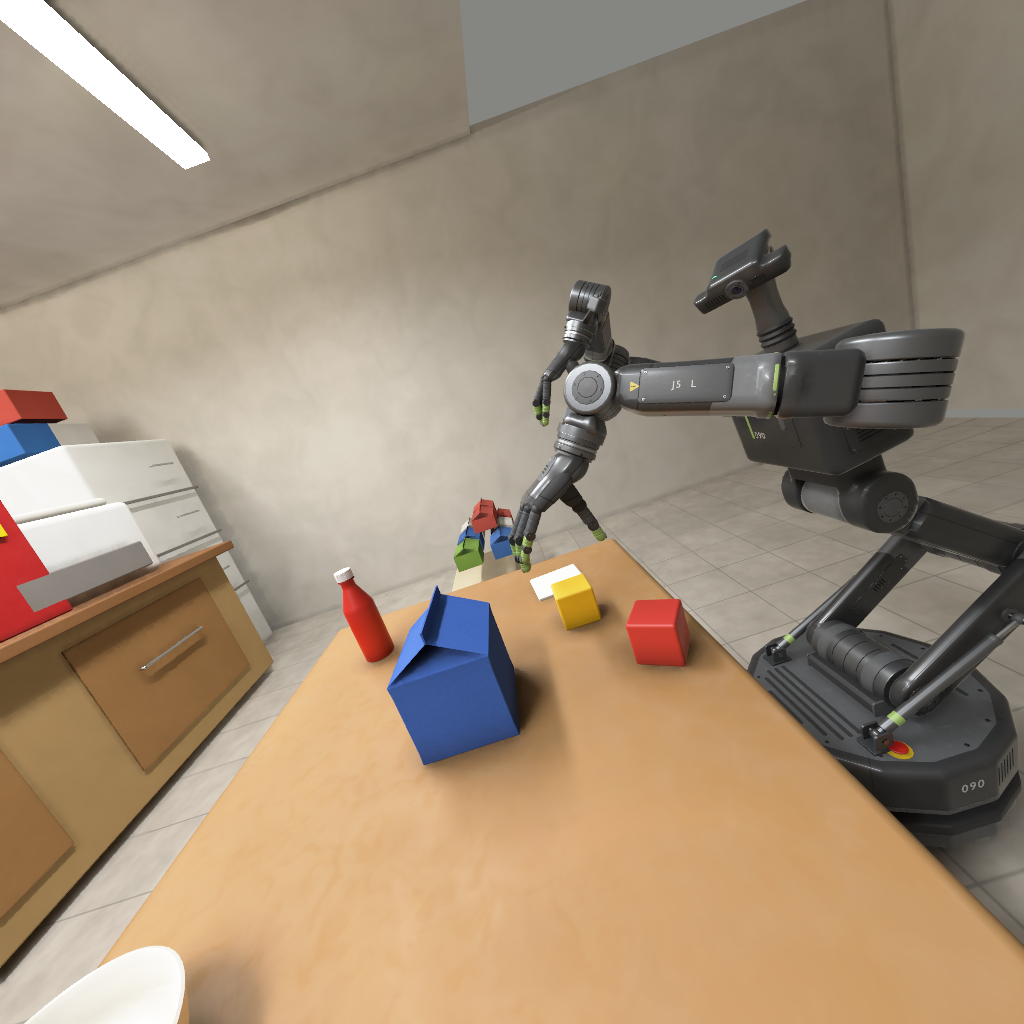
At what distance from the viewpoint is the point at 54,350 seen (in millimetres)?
3190

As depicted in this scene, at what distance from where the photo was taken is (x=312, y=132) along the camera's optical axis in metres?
2.506

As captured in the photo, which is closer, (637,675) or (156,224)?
(637,675)

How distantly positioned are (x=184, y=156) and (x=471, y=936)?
359.9 centimetres

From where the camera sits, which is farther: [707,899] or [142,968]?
[142,968]

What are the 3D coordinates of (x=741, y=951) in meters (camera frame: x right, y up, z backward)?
(0.140, -0.268, -0.244)

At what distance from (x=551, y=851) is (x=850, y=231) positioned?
188.10 inches

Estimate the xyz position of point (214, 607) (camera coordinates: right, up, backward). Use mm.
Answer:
(-1935, -621, -2600)

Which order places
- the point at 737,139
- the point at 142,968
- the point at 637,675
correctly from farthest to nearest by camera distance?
the point at 737,139
the point at 637,675
the point at 142,968

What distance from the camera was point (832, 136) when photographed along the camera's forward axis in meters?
3.114

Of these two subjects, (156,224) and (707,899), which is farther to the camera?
(156,224)

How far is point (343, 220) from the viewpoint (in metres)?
3.082

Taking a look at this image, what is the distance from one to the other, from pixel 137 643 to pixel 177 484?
1.651m

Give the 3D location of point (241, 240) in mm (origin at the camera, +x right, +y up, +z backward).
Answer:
(-2084, 2091, -3080)

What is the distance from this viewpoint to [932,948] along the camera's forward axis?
221 mm

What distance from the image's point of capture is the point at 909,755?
2.798ft

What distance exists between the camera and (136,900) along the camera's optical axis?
4.775 feet

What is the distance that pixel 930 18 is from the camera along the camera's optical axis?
274.3 centimetres

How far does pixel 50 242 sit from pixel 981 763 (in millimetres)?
4962

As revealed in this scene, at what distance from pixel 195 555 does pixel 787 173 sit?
16.896 ft

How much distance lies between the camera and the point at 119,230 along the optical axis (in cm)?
274.7

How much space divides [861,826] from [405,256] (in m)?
3.806

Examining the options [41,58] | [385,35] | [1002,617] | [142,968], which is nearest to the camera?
[142,968]
